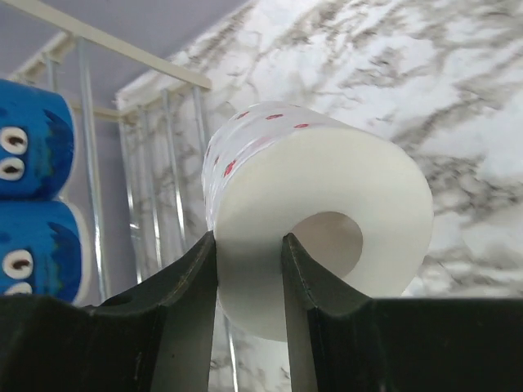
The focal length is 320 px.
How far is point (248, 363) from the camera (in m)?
0.429
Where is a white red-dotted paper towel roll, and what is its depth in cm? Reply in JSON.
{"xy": [283, 165], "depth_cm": 12.2}
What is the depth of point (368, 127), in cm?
34.8
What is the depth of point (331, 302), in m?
0.072
